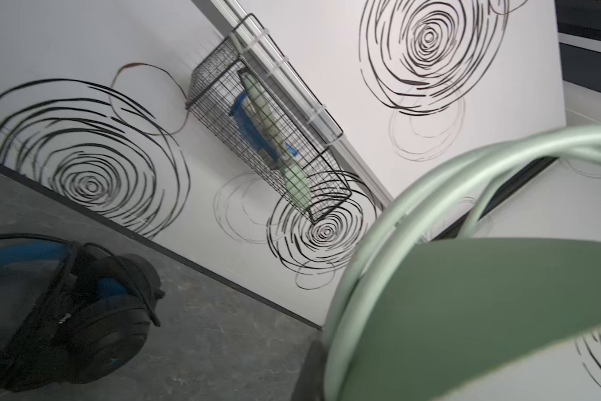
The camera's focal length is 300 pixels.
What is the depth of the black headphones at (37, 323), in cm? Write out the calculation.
True size ≈ 17.7 cm
Edge pixels: (37, 234), (37, 387)
Size in pixels = 387 - 234 = 153 px
Distance = focal length × true size / size in pixels = 300 × 17.7 / 153 = 34.7 cm
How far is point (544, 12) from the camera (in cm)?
63.6
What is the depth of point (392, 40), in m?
0.573
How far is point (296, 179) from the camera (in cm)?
45.2
